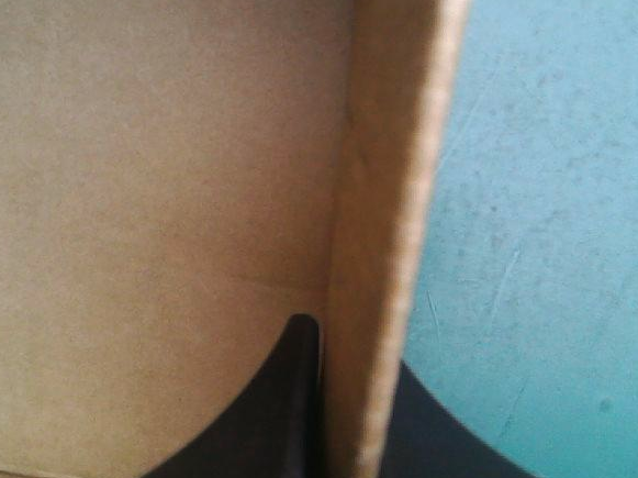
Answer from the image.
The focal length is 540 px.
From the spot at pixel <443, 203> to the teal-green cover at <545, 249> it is 4.1 centimeters.
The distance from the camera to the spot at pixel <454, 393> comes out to 21.2 centimeters.
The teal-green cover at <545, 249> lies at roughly 20.1 centimeters from the camera.
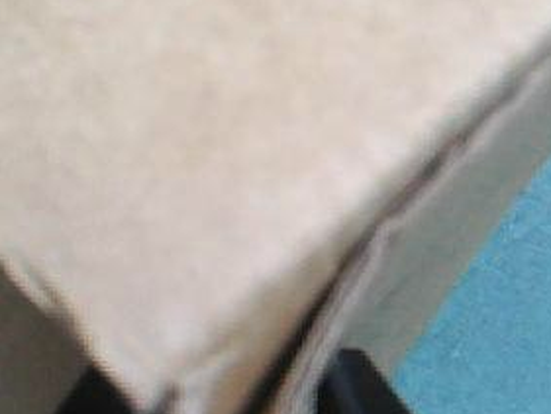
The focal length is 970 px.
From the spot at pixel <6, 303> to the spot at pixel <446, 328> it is 11.9 centimeters.
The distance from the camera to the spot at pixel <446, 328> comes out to 26.5 centimeters.
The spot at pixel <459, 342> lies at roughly 26.4 centimeters from the camera.
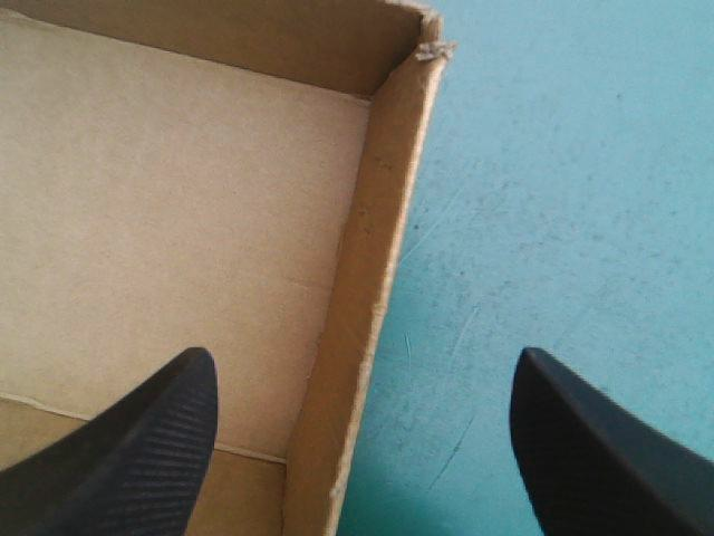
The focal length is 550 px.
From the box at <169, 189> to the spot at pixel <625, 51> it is 23.0 centimeters.
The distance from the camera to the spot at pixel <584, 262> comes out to 26.7 centimeters.
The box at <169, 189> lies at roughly 26.2 centimeters from the camera.
